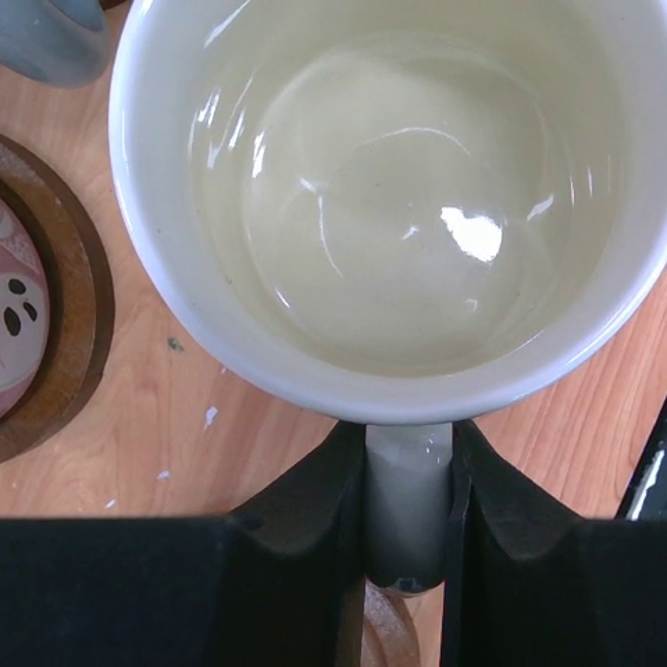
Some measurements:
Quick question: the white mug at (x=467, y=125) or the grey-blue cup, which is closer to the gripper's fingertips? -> white mug
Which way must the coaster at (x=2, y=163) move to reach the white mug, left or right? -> right
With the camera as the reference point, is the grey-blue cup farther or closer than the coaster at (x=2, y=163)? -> closer
